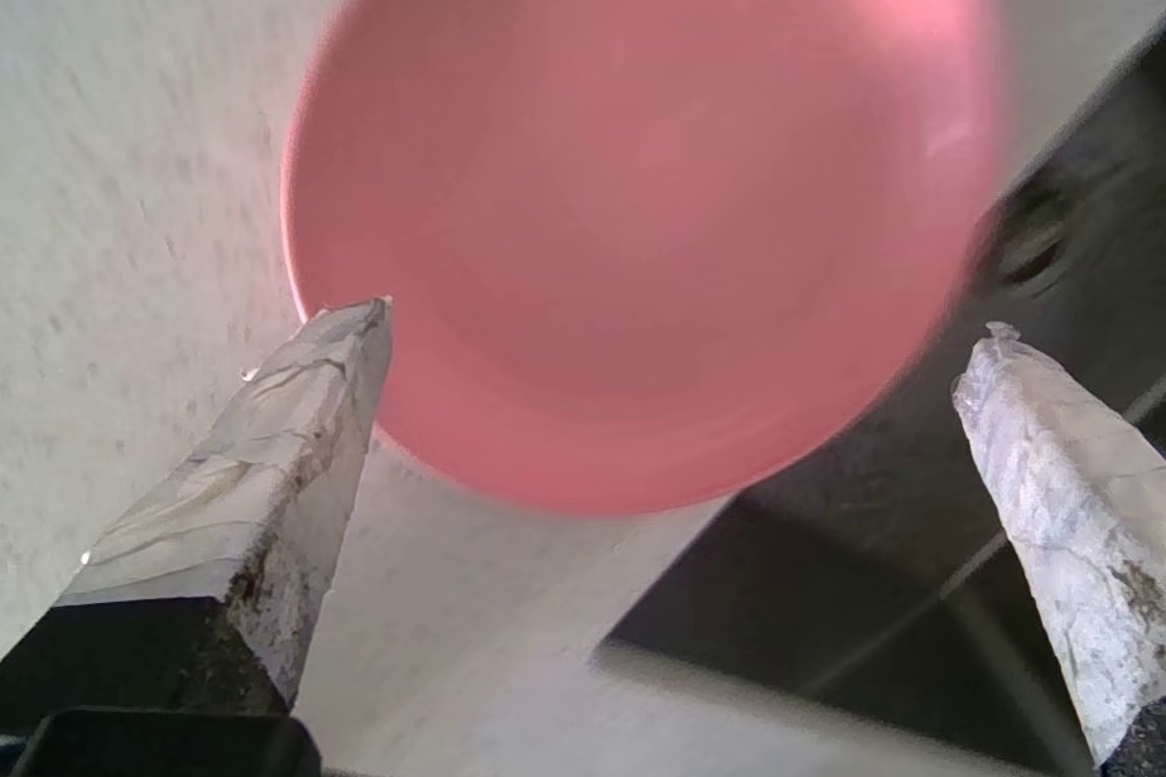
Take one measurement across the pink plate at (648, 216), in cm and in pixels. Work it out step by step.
Real size ≈ 20.6 cm
Endpoints: (284, 216), (979, 216)
Size in pixels = 979 - 284 = 695 px
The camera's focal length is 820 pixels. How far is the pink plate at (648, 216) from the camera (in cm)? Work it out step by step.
Distance = focal length · real size / size in pixels = 820 · 20.6 / 695 = 24.3 cm
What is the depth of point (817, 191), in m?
0.265
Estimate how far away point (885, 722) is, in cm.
48.0
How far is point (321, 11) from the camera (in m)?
0.210
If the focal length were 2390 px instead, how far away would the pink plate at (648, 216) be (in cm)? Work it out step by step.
Distance = focal length · real size / size in pixels = 2390 · 20.6 / 695 = 70.8 cm
